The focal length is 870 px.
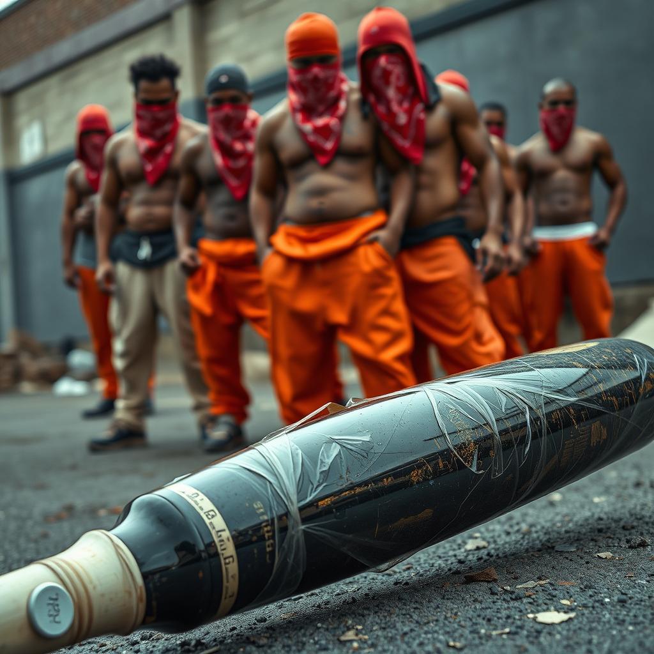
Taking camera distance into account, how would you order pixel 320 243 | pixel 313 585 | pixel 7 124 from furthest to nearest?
pixel 7 124, pixel 320 243, pixel 313 585

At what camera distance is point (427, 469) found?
171 centimetres

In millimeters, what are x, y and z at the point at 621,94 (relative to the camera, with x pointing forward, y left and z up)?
(8234, -2789, 2201)

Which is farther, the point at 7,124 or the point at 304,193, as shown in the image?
the point at 7,124

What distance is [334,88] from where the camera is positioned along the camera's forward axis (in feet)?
12.0

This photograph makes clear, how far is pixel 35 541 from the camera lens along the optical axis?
2.77 meters

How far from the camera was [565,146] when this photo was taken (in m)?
6.14

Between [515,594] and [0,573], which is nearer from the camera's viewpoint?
[515,594]

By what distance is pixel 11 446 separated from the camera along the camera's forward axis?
570cm

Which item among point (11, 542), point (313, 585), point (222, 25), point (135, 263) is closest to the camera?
point (313, 585)

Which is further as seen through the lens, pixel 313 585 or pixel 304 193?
pixel 304 193

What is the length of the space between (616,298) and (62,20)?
1088cm

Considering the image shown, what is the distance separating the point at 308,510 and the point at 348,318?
199 cm

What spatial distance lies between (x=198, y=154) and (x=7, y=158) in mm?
12960

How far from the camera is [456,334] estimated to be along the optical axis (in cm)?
368

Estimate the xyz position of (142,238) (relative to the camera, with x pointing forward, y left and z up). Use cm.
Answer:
(508, 108, 52)

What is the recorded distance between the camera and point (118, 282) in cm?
523

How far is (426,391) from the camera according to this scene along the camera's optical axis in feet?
6.14

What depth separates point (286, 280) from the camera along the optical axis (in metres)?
3.62

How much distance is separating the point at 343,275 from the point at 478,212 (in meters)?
1.86

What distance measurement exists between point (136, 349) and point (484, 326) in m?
2.38

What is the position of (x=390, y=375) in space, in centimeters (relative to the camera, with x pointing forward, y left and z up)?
(346, -25, -19)

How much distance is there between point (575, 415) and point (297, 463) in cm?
69
